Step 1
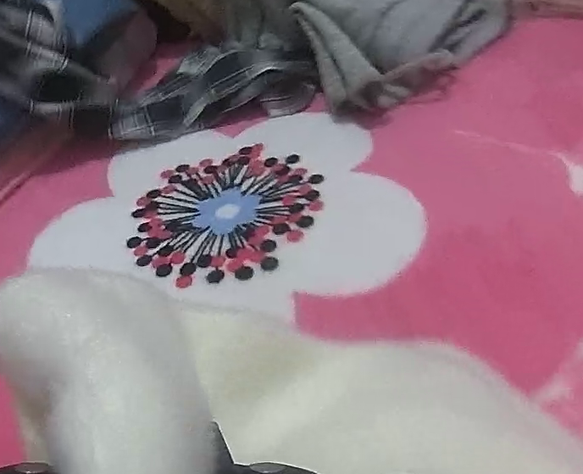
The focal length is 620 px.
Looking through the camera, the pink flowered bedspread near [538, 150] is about 40.3 cm away.
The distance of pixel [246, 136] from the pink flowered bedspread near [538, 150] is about 21.7 cm.
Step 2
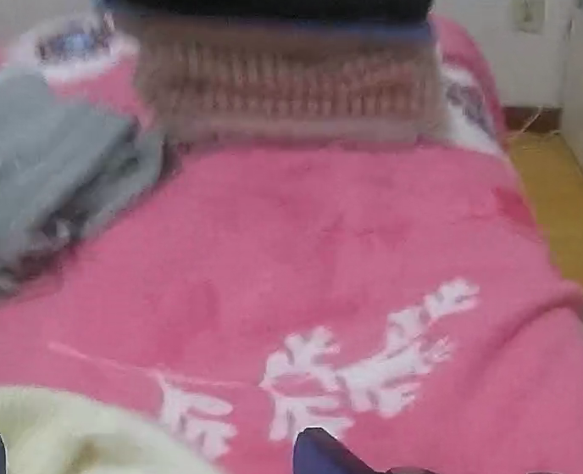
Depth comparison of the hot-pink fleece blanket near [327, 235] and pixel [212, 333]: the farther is the hot-pink fleece blanket near [327, 235].
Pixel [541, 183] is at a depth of 140.8 cm.
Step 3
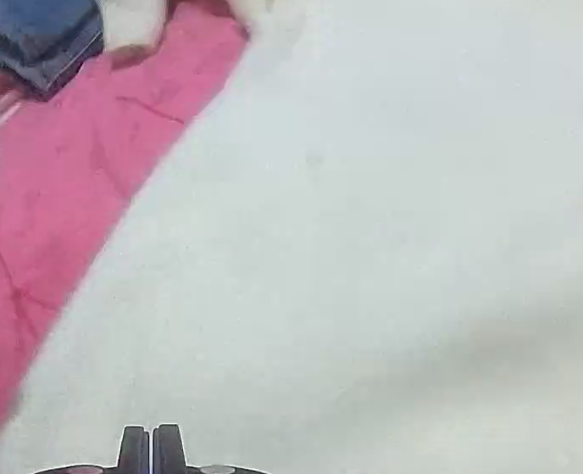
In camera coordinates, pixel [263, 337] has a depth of 21.4 cm.
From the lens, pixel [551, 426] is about 16.3 cm away.
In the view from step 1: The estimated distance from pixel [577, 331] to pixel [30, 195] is 39.7 cm.
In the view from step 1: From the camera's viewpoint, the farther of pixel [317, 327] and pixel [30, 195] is pixel [30, 195].
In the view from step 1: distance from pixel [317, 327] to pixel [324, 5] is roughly 26.4 cm
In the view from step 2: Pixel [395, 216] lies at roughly 41.1 cm from the camera.
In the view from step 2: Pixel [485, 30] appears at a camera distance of 146.3 cm.
